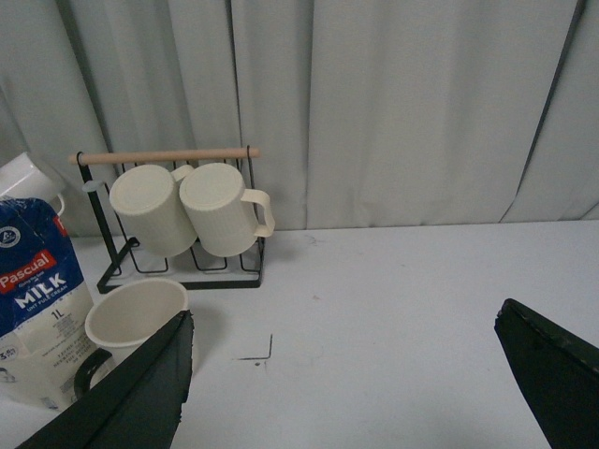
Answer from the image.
[request] Say the depth of the cup at pixel (134, 319).
[reply] approx. 39.6 centimetres
[request] What's farther from the viewpoint: the surface at (157, 141) or the surface at (534, 212)?
[reply] the surface at (534, 212)
[request] Can you tell how far the surface at (234, 264) is from the camera?
[reply] approx. 54.3 centimetres
[request] From the camera, how far is the surface at (226, 247)?
[reply] approx. 46.4 centimetres
[request] Range to the surface at (115, 203)?
[reply] approx. 40.8 centimetres
